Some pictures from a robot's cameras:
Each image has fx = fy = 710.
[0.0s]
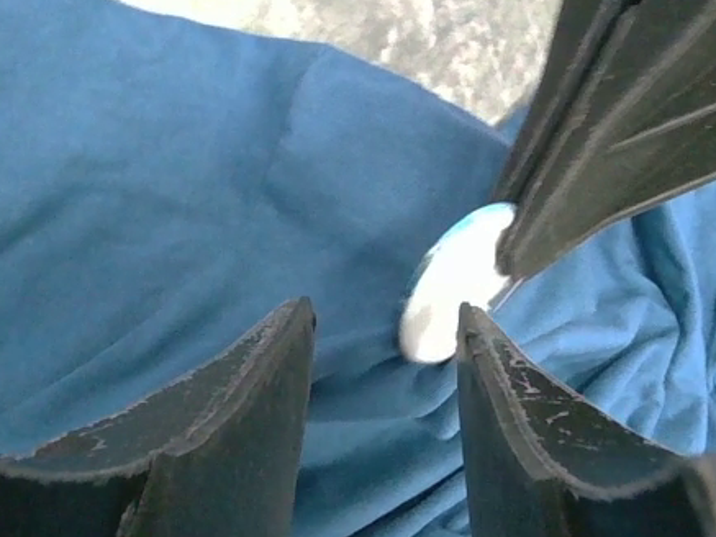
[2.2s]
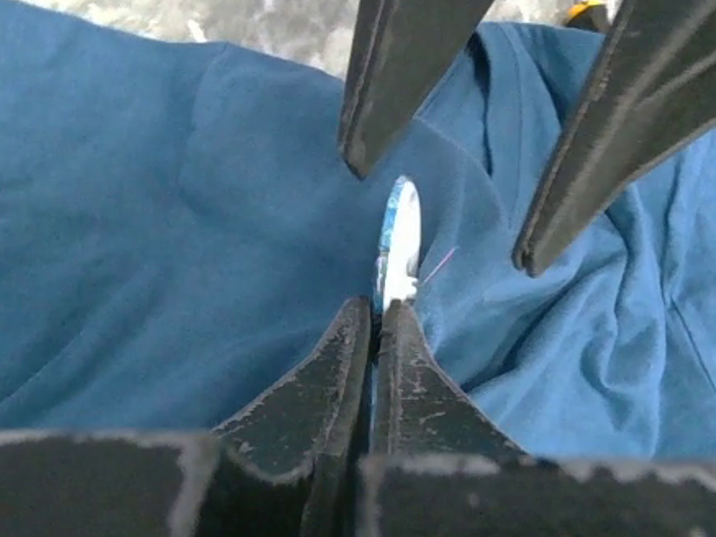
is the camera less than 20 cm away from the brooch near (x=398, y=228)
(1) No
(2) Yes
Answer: 2
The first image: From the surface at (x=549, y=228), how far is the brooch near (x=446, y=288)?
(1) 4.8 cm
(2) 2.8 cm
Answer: 2
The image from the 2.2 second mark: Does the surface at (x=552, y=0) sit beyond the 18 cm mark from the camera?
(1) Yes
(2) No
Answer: 1
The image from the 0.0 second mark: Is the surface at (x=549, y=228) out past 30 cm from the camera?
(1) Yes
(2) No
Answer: 2
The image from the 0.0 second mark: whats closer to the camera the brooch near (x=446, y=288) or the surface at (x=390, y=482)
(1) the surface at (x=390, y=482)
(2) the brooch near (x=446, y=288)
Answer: 2
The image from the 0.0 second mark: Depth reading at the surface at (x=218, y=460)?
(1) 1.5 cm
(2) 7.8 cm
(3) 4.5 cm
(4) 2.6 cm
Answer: 2
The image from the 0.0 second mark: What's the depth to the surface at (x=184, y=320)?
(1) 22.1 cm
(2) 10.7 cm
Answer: 1
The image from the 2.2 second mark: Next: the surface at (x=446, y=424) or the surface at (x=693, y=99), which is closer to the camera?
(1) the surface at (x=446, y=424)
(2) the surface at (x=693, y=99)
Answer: 1
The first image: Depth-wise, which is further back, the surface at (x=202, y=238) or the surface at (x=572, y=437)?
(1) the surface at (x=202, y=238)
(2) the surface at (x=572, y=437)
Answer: 1
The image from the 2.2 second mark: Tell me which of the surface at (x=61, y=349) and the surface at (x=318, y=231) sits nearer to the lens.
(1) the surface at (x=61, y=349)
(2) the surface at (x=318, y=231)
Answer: 1
